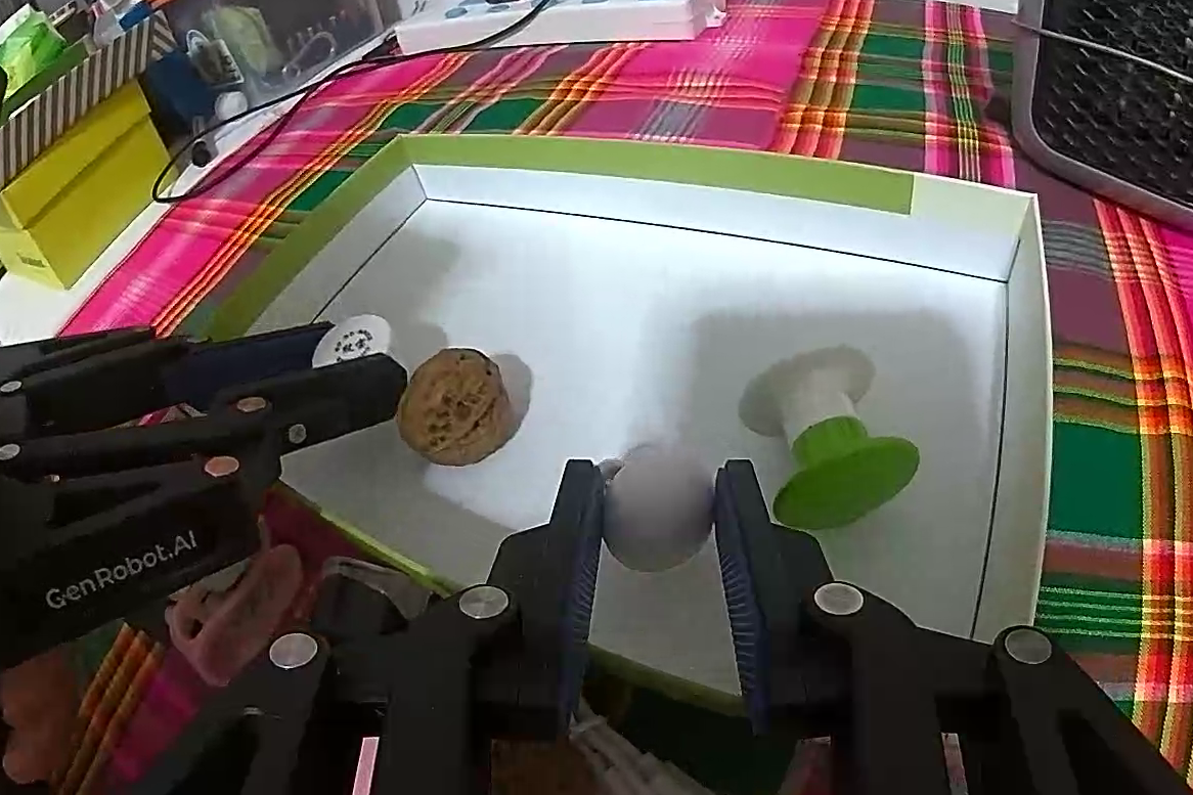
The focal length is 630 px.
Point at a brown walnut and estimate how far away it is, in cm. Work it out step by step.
Location: (457, 421)
Endpoints: (433, 355), (472, 463)
Size in the image = sqrt((472 - 433)**2 + (463 - 355)**2) = 115 px
Physical size ~ 3.0 cm
Depth = focal length * physical size / size in the image = 630 * 3.0 / 115 = 16.4 cm
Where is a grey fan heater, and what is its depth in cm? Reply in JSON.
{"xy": [1158, 42], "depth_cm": 14.7}
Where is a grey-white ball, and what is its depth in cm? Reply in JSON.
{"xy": [659, 520], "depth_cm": 11.0}
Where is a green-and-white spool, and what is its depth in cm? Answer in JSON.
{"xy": [826, 431], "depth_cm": 12.6}
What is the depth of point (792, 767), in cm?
10.0
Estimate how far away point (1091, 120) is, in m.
0.179
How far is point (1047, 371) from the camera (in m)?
0.113
